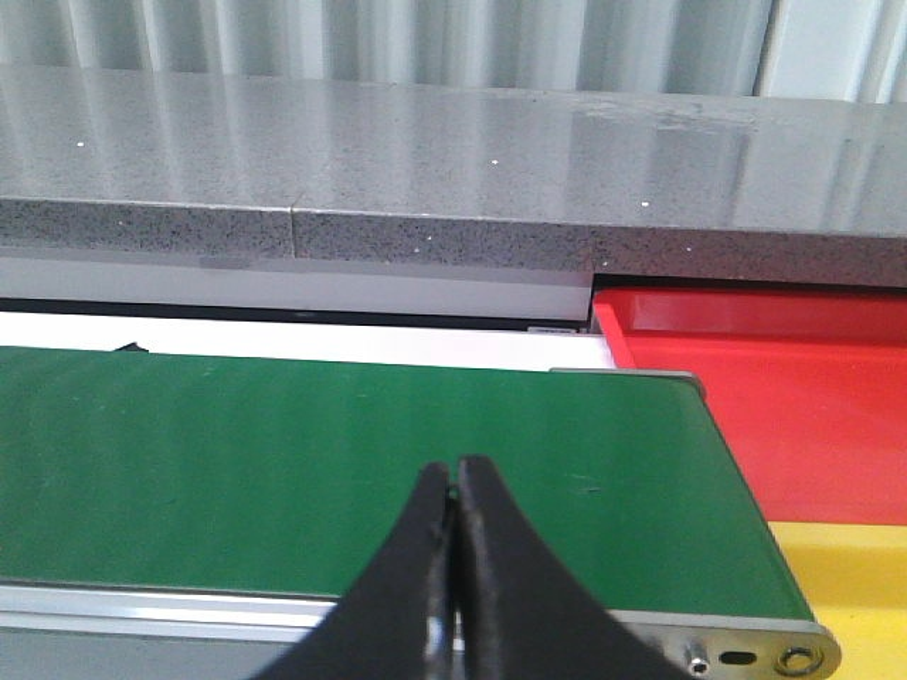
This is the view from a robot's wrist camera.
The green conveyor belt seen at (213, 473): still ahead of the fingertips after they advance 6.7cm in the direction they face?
Yes
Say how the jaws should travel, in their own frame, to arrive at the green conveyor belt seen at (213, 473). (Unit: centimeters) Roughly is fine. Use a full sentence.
The hand-frame displacement from the fingertips to the green conveyor belt seen at (213, 473) is 10cm left, 9cm down and 15cm forward.
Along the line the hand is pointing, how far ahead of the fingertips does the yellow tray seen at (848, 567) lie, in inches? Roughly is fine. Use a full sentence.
The yellow tray seen at (848, 567) lies ahead of the gripper tips, along the gripper axis, by 6in.
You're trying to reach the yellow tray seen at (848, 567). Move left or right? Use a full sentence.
With respect to the fingers, the yellow tray seen at (848, 567) is located on the right.
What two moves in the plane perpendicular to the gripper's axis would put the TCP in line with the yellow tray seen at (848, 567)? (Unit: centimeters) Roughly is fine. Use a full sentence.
To center the yellow tray seen at (848, 567) on the tool axis, the gripper moves 17cm right and 14cm down.
